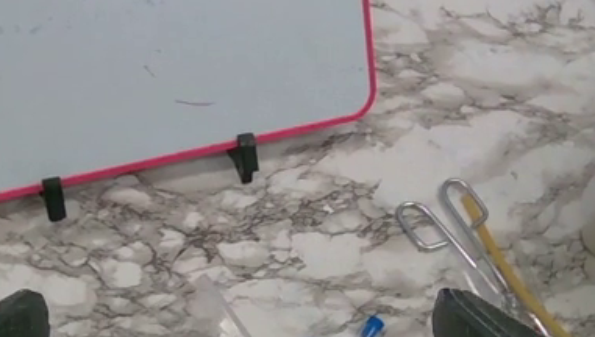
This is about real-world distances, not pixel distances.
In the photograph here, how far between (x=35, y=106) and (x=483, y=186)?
379mm

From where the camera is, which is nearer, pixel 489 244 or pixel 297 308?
pixel 297 308

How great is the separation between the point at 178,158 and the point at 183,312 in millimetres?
119

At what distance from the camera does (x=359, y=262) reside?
0.539 metres

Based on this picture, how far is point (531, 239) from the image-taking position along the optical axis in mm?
587

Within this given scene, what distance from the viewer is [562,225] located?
23.72 inches

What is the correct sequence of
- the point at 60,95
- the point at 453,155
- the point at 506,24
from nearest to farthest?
the point at 60,95
the point at 453,155
the point at 506,24

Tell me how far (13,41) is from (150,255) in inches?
7.02

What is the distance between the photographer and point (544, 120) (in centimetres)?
66.9

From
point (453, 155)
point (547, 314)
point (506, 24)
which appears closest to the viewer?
point (547, 314)

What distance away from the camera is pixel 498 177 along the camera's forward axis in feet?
2.025

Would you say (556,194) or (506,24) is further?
(506,24)

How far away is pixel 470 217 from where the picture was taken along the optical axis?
0.586 meters

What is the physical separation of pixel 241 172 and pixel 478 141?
232 mm

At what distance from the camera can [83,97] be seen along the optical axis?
1.594 feet

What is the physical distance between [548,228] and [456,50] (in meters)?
0.206

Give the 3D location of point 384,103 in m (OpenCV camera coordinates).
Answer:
(0.081, -0.059, 0.637)

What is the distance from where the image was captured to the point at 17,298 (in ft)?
0.431

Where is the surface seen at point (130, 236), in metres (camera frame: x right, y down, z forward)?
(-0.127, 0.052, 0.509)

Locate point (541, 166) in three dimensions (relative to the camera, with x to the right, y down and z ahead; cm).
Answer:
(22.6, -0.1, 63.5)

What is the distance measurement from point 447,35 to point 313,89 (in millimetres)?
219

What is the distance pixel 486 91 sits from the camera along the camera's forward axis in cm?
67.3

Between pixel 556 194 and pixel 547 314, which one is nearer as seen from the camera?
pixel 547 314
